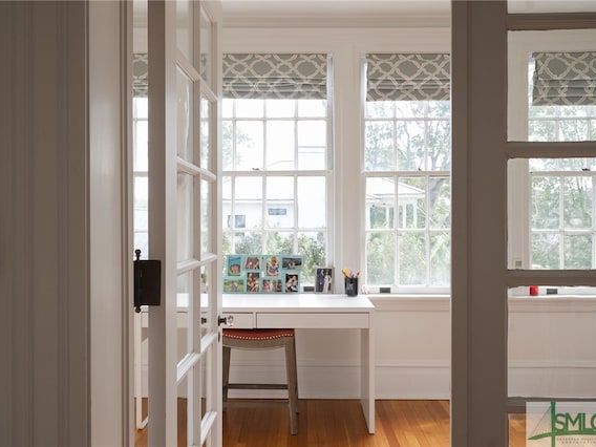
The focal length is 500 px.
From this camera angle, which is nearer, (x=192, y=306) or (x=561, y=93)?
(x=561, y=93)

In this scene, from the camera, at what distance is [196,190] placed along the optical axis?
5.14 feet

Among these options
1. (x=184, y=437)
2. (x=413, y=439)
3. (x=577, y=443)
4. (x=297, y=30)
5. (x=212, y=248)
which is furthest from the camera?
(x=297, y=30)

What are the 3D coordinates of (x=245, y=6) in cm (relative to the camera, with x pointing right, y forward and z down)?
(-38, 360, -157)

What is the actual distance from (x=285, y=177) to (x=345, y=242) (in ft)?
2.26

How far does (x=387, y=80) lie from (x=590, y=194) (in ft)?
9.25

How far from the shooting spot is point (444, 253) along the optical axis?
383cm

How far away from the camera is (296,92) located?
3787 mm

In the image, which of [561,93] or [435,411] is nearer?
[561,93]

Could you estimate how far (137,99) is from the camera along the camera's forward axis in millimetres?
3613

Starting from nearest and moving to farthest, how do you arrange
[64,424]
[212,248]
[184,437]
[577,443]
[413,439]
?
[64,424] < [577,443] < [184,437] < [212,248] < [413,439]

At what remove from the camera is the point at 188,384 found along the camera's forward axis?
1.45 m

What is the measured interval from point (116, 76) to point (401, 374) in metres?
3.25

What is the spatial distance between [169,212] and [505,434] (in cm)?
95

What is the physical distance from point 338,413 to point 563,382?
2461mm

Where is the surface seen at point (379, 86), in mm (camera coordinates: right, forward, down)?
(614, 3760, -1033)

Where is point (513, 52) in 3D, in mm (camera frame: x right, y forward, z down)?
(497, 1147, -393)

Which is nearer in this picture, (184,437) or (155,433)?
(155,433)

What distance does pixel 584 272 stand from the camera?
3.75 ft

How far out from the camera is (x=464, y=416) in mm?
1154

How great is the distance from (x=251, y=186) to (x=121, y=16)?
2.82m

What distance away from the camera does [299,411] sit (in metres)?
3.42

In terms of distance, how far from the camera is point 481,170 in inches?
45.4
